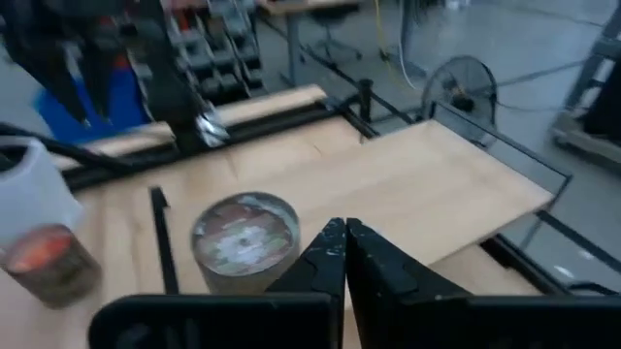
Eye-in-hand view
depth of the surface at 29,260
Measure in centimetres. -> Somewhere near 37.9 centimetres.
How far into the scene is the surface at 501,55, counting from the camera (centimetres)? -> Approximately 331.1 centimetres.
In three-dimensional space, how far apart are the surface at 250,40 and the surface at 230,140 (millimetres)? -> 1725 millimetres or so.
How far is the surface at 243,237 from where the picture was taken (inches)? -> 9.2 inches or so.
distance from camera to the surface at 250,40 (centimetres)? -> 217.1 centimetres from the camera.
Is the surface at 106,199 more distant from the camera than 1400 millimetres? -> nope
